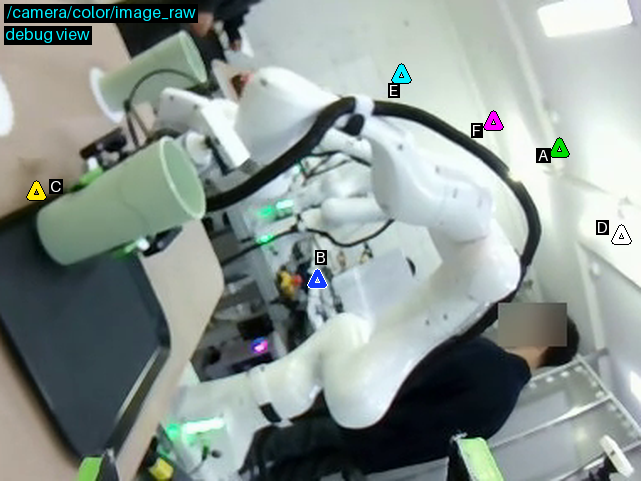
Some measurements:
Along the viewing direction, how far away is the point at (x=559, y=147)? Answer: Around 4.28 m.
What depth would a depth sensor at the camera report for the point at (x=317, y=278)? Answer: Around 3.00 m.
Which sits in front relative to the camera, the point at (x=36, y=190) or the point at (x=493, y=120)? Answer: The point at (x=36, y=190).
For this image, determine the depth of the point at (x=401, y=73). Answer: Around 5.17 m.
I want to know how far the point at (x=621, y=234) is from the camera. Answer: Around 3.81 m.
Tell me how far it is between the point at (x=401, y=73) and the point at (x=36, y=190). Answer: Around 4.85 m.
